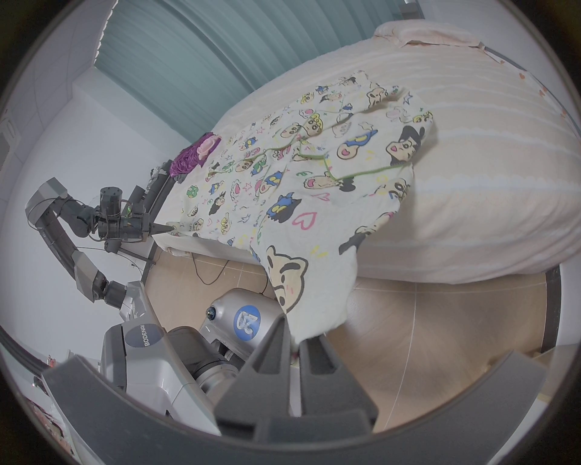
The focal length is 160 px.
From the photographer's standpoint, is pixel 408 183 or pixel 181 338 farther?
pixel 181 338

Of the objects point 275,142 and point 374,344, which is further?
point 374,344

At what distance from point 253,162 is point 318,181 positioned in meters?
0.207

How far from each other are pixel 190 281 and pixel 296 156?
129.5 centimetres

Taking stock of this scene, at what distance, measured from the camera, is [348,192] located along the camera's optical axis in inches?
5.60

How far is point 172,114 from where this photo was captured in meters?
1.625

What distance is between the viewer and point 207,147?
26.78 inches

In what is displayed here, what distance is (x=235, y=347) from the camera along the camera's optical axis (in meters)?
0.357

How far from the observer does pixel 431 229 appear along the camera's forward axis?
138 mm

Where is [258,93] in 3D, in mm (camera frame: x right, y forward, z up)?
(-224, 888, 1000)

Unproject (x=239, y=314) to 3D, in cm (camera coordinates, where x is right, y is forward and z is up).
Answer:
(-14.0, 39.2, -22.7)

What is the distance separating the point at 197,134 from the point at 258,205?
274.3 centimetres

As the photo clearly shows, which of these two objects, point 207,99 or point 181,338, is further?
point 207,99

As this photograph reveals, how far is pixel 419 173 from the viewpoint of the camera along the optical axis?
134mm

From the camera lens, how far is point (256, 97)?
85.1cm

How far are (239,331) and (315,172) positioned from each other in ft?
1.355

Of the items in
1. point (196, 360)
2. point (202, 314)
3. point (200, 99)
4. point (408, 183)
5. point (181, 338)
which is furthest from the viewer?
point (200, 99)

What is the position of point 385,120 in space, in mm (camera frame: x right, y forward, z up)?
(148, 187, 174)

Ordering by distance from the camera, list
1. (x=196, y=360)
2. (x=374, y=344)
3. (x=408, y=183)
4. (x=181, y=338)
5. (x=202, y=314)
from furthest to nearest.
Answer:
(x=202, y=314) → (x=374, y=344) → (x=181, y=338) → (x=196, y=360) → (x=408, y=183)

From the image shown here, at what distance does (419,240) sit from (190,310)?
4.349ft

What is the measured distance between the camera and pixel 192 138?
2098 mm

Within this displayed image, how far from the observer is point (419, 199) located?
0.133 m

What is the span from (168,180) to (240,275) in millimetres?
2182
